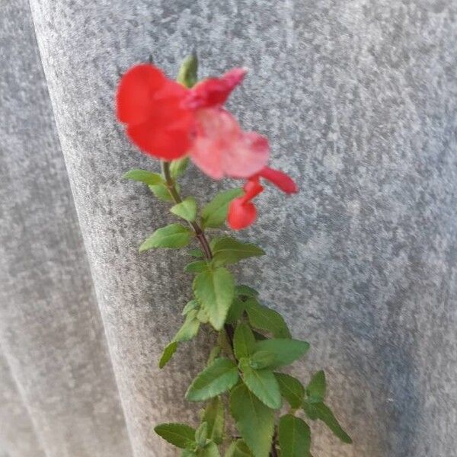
Do you know how wide the branching stem located at 207,254 is? Use centimetres.
=> 0.2 cm
Edge to edge, how wide is the green leaf located at 215,294? Use centimetres.
=> 1.6 cm
Is it the branching stem located at 207,254 or the red petal located at 161,139 that's closer to the camera?
=> the red petal
Tell me how long the branching stem located at 207,254 is, end to end. Use centimetres.
=> 13.0 cm
So how far away from us is the green leaf located at 215,294 in this picture? Use centimetres.
=> 39.9 cm
